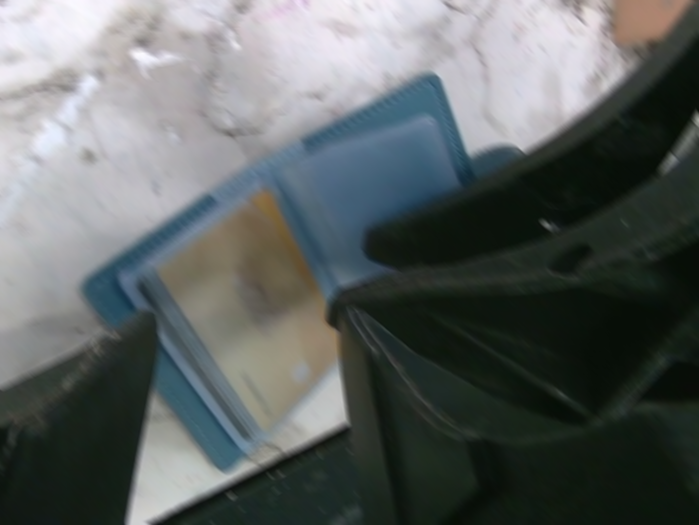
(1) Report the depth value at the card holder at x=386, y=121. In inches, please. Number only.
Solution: 7.7
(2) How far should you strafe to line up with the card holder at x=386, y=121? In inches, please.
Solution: 2.0 right
